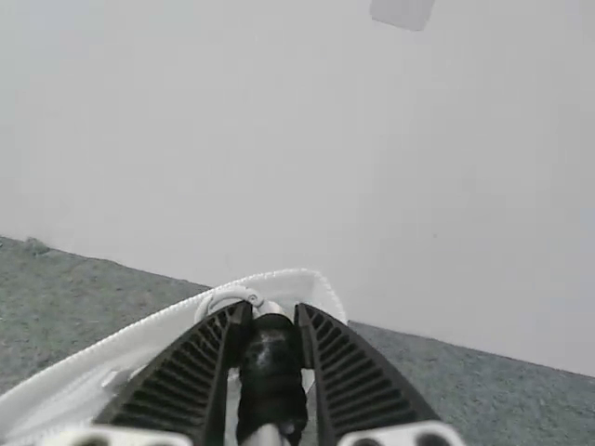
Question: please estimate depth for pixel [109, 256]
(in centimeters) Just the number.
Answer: 54

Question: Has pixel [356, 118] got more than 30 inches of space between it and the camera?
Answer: nope

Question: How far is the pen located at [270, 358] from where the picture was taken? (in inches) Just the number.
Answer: 4

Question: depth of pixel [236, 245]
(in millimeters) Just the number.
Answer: 510

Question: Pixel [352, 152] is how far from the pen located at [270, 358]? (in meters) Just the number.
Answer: 0.37

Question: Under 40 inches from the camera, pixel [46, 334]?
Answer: yep

